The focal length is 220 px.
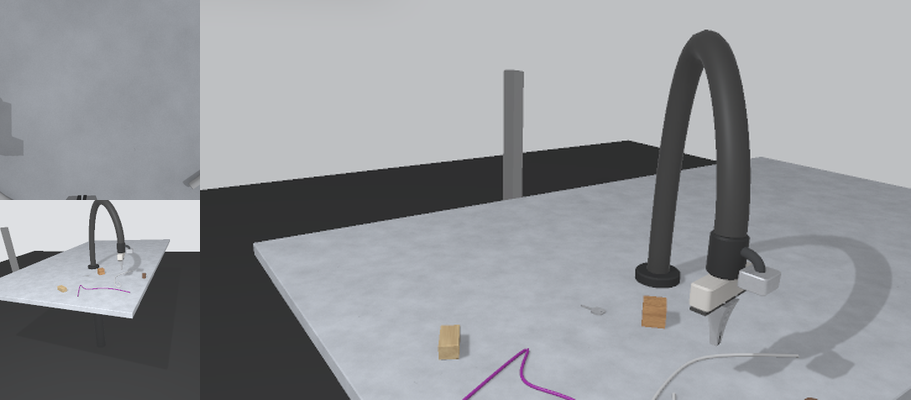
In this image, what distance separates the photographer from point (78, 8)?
0.530 feet

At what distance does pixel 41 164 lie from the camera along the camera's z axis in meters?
0.165

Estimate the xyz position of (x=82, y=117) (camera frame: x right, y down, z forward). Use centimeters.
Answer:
(-1.3, 1.3, 16.4)

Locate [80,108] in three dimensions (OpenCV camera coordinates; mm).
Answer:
(-14, 6, 163)

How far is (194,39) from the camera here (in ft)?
0.530

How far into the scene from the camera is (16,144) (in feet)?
0.539

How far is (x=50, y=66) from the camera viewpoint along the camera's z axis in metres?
0.163

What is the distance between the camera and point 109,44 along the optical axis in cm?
16.2

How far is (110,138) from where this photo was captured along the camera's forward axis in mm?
164

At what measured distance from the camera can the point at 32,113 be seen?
164mm

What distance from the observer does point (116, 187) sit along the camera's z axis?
0.165 m

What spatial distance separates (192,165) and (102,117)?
0.076 meters

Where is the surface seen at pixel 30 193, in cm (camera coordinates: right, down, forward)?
(-5.1, 6.9, 16.5)
